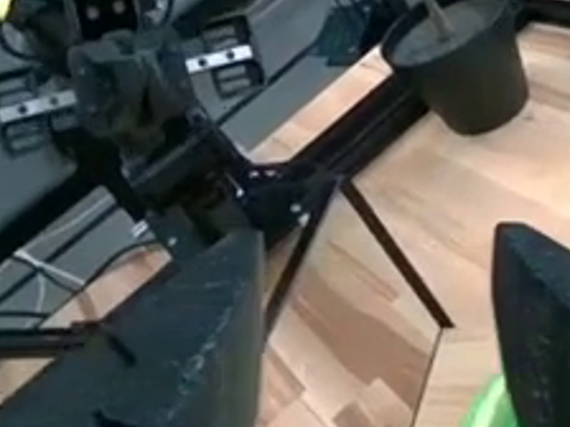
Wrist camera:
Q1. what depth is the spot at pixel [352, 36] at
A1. Around 3026 mm.

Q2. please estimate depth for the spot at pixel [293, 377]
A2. Approximately 647 mm.

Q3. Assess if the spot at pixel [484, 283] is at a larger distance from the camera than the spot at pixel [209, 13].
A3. no

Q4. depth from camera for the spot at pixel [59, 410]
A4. About 63 mm from the camera.

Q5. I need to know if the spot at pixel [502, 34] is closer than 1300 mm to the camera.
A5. yes

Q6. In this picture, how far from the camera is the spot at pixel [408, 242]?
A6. The camera is 687 mm from the spot at pixel [408, 242].

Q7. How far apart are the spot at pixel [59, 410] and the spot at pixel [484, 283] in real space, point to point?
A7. My estimate is 568 mm.

